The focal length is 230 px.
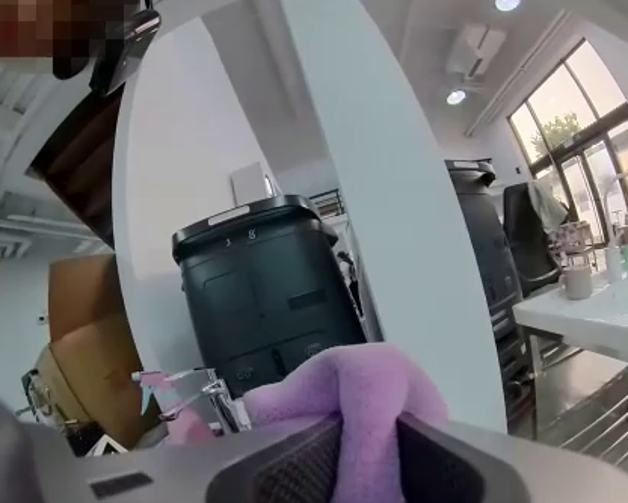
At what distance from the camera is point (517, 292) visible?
660mm

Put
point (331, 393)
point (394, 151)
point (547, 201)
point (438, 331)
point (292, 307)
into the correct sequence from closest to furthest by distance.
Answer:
point (331, 393) < point (438, 331) < point (394, 151) < point (292, 307) < point (547, 201)

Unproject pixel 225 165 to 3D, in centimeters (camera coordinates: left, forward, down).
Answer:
(71.9, 187.1, -70.0)

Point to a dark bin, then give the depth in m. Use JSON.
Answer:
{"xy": [257, 305], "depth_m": 0.681}

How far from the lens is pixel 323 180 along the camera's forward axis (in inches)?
236.50

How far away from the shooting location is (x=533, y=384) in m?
0.399

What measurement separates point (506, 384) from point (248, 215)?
1054 millimetres

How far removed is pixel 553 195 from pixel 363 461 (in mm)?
1388

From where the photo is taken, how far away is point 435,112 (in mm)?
4768

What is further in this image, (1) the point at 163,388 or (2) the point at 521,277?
(2) the point at 521,277

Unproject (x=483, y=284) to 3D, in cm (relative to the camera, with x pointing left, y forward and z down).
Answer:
(-58.6, 64.9, 9.5)

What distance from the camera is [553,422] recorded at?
13.92 inches

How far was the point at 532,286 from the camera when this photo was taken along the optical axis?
81.5 cm

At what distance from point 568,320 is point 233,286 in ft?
2.923

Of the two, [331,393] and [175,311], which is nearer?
[331,393]

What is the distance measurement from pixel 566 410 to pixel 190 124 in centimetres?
244.1

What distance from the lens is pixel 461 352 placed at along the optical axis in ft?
1.067

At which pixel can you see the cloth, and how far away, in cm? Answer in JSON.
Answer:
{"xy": [352, 490], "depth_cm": 6.7}

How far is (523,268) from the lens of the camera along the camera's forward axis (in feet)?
2.807
